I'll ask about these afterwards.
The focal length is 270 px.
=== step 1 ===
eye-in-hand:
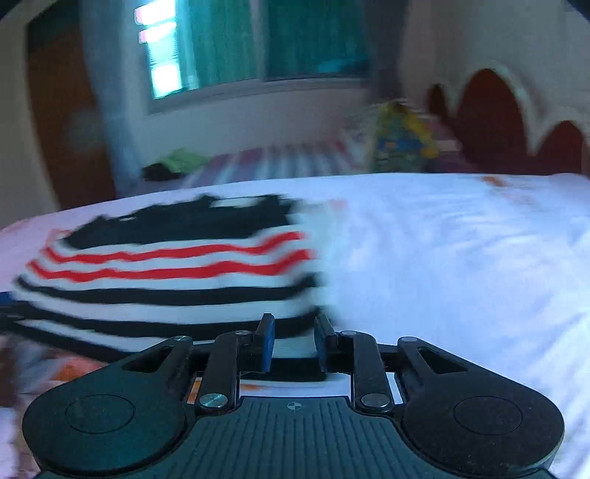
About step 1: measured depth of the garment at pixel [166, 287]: 23 cm
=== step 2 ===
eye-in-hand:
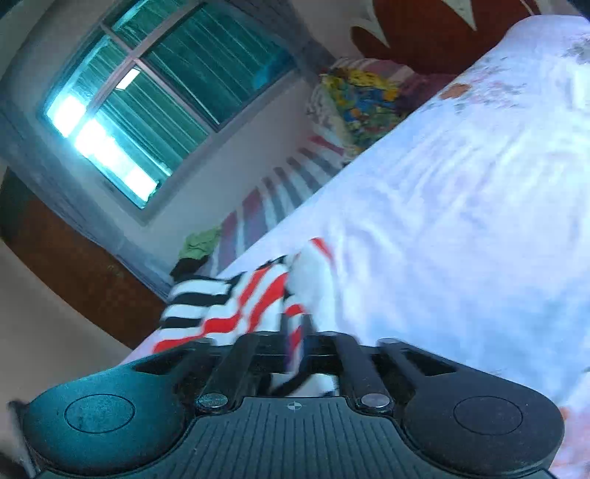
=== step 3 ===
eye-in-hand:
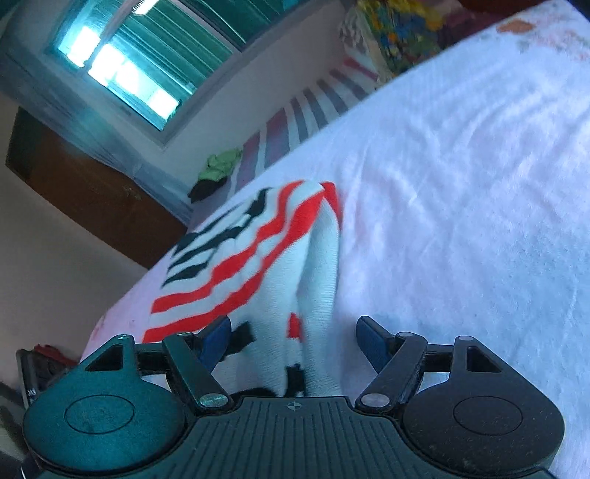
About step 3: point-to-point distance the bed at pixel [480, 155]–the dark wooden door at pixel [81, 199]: 242 cm
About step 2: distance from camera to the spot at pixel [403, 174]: 30 cm
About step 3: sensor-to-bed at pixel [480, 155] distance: 15 cm
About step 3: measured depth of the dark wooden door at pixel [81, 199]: 165 cm
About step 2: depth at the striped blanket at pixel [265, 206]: 137 cm
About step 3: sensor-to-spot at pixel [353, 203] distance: 21 cm
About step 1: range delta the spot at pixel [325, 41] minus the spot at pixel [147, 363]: 129 cm
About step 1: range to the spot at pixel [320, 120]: 160 cm
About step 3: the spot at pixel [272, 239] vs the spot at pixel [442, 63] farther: the spot at pixel [442, 63]
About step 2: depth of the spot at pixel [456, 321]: 16 cm
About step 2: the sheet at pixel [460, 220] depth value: 20 cm
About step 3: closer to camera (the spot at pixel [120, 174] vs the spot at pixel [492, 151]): the spot at pixel [492, 151]
